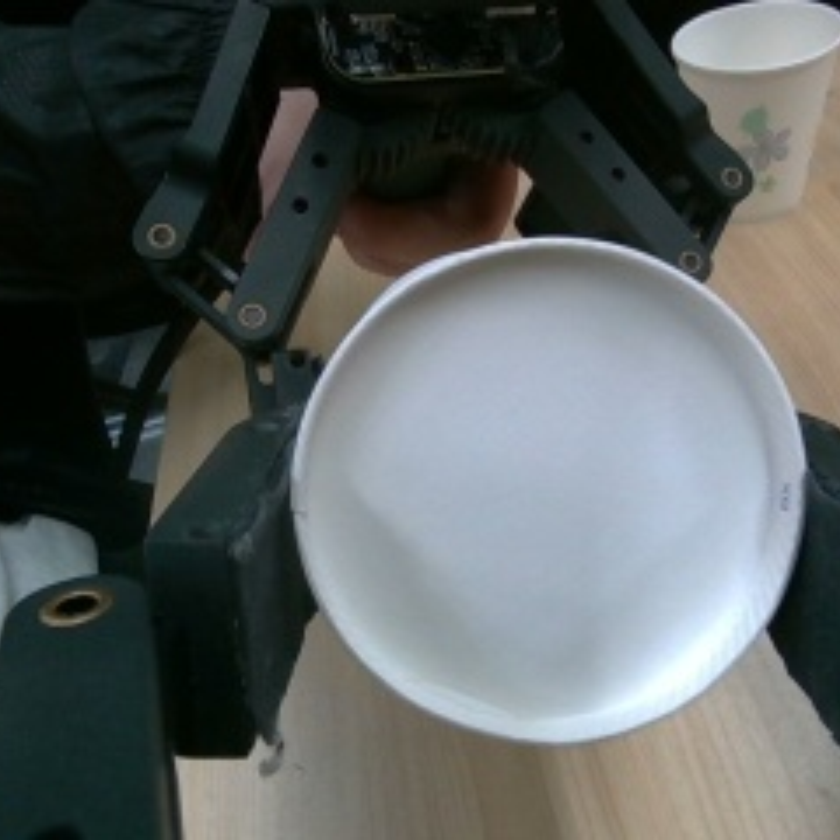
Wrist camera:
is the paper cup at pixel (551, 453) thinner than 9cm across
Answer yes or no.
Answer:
yes
